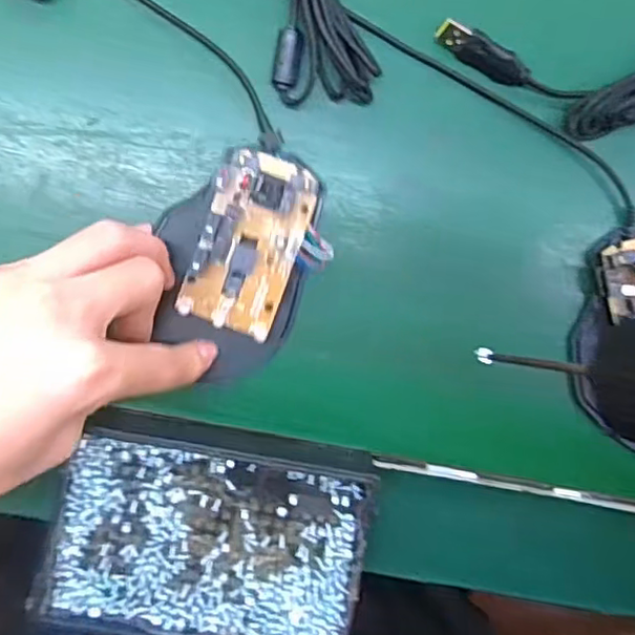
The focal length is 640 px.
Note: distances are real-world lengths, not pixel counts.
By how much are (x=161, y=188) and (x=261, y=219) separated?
0.050 metres

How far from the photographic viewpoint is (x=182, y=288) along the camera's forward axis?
0.971 feet

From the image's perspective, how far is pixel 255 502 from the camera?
1.018 ft

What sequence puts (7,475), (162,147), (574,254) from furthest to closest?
(574,254) > (162,147) > (7,475)

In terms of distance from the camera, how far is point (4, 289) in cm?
22.3

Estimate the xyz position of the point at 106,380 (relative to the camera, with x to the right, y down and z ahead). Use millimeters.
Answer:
(-72, 20, 223)

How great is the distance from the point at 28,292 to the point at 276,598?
184mm

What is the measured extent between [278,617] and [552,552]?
136 millimetres

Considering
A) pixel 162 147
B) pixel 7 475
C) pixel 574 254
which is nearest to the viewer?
pixel 7 475

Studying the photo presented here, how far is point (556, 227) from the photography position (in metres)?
0.327

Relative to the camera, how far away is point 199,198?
29.5 centimetres

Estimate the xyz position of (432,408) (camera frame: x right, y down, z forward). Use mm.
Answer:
(61, 46, 363)

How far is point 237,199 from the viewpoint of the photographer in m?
0.292

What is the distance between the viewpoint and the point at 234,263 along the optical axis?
29.7cm

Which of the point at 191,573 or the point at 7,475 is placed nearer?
the point at 7,475

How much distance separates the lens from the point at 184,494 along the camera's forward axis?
1.003ft

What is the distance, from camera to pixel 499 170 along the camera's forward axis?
32.8 centimetres

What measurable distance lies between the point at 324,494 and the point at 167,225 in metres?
0.143

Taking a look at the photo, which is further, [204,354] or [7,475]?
[204,354]

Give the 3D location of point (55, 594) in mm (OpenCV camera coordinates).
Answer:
(-117, 119, 305)

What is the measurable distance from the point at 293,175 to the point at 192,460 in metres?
0.136

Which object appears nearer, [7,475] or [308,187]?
[7,475]

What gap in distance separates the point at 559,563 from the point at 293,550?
133 mm
